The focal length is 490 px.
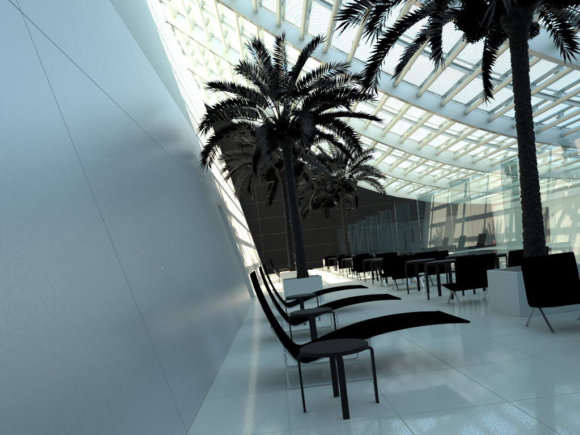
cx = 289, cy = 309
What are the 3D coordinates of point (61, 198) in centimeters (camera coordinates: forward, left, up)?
(302, 140, 68)

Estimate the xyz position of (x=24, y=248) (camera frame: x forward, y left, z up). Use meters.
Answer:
(2.35, 1.26, 0.29)

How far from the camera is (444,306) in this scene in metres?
9.09

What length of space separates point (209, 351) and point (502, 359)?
3.22 meters

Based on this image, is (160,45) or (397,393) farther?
(160,45)

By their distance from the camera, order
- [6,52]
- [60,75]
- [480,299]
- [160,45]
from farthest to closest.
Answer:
[160,45], [480,299], [60,75], [6,52]

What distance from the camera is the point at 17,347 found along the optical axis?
6.60ft

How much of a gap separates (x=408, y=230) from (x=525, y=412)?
607 inches

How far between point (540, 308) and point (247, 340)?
13.9 feet

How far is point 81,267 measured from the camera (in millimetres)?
2948

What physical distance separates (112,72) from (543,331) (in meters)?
6.09

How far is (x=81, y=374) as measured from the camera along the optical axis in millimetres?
2470

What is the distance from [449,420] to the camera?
345 cm

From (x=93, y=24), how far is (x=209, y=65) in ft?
84.4

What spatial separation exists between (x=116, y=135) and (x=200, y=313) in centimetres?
224

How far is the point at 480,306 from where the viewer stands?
27.9 feet

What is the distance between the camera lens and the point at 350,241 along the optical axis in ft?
96.7

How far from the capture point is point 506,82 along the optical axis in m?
15.2

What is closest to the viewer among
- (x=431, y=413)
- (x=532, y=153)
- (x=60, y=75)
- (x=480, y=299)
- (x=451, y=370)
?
(x=431, y=413)

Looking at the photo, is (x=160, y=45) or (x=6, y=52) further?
(x=160, y=45)

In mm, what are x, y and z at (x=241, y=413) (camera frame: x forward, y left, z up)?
(4184, 415, -884)

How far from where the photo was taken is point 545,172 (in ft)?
29.5

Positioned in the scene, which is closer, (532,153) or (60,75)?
(60,75)
